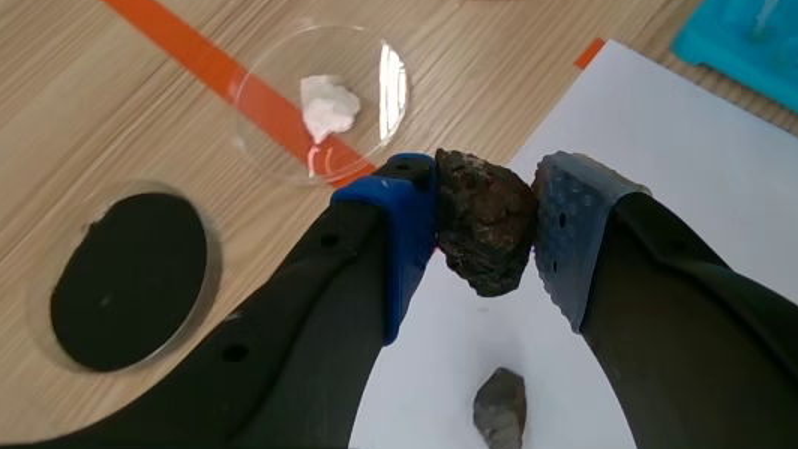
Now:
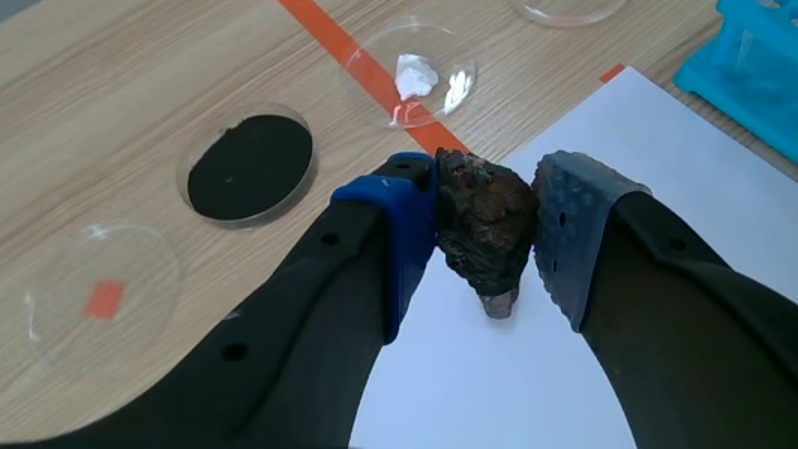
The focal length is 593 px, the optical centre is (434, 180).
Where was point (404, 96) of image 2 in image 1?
[318, 138]
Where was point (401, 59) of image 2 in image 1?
[304, 84]
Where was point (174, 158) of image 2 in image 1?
[26, 281]
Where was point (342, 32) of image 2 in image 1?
[221, 53]
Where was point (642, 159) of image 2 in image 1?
[654, 173]
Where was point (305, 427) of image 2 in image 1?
on the gripper
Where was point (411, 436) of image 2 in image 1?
out of view
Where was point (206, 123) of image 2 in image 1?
[61, 220]
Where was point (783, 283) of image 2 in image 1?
out of view
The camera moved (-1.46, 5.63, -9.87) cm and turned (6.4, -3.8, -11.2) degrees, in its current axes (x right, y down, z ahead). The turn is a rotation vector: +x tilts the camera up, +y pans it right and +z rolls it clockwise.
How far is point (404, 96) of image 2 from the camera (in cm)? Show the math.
In image 1: (318, 138)
Lens distortion: small
Without the rotation = (318, 138) rotated by (-6.4, 3.8, 11.2) degrees = (362, 186)
Shift in y = 186 - 96 = 90 px
Pixels from centre = 186 - 180 = 6 px
Depth = (focal length * move down - pixels from centre * move ahead) / shift = (593 * 5.63 - 6 * (-9.87)) / 90 = (3338.59 - (-59.22)) / 90 = 3397.81 / 90 = 37.8 cm
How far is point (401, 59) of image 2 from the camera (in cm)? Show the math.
In image 1: (304, 84)
Lens distortion: small
Without the rotation = (304, 84) rotated by (-6.4, 3.8, 11.2) degrees = (360, 132)
Shift in y = 132 - 59 = 73 px
Pixels from centre = 132 - 180 = -48 px
Depth = (focal length * move down - pixels from centre * move ahead) / shift = (593 * 5.63 - (-48) * (-9.87)) / 73 = (3338.59 - 473.76) / 73 = 2864.83 / 73 = 39.2 cm
